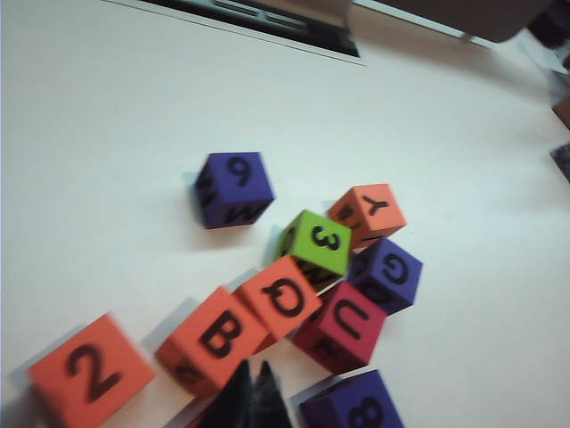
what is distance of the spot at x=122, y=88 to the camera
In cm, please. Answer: Approx. 40.7 cm
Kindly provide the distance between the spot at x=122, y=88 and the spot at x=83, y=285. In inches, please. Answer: Approx. 8.2 in
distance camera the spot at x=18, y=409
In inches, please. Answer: Approx. 10.0 in
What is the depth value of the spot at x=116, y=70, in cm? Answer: Approx. 41.4 cm
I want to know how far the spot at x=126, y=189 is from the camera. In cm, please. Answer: Approx. 35.7 cm
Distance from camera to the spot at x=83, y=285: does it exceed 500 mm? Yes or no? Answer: No
